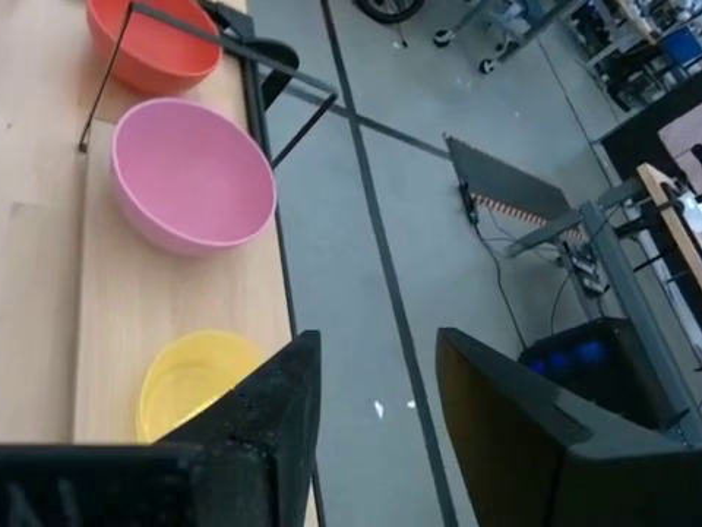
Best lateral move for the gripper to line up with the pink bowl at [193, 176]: left.
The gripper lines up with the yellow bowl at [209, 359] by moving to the left.
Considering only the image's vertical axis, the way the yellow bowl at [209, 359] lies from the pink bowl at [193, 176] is down.
